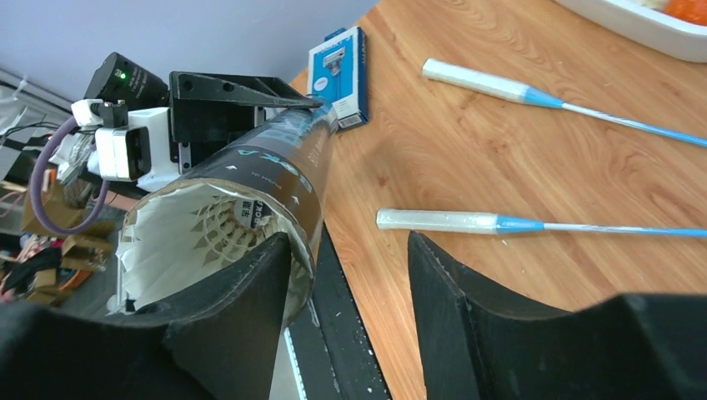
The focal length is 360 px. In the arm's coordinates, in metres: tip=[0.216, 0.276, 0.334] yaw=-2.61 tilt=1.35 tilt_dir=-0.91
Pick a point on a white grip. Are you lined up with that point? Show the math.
White grip: at (416, 220)
Spot straight below the gripper: (335, 241)
Offset right in the picture ~ -0.072 m, ignoring height (the point only appears right of the landing spot because of the viewpoint)
Offset up in the picture ~ 0.124 m
Picture right, in the arm's axes = (cos(yaw), sin(yaw)) = (cos(-2.61), sin(-2.61)) = (-0.862, -0.507)
Picture up, in the arm's axes = (-sin(yaw), cos(yaw)) = (0.507, -0.862)
Move = offset right * picture right + offset up * picture up = -0.072 * (-0.862, -0.507) + 0.124 * (0.507, -0.862) = (0.125, -0.070) m
Goal = tip + move = (0.216, 0.276) + (0.125, -0.070) = (0.341, 0.206) m
Length of the move = sqrt(0.125**2 + (-0.070)**2) = 0.143 m
Lined up (within 0.02 m)? 0.143 >= 0.02, so no
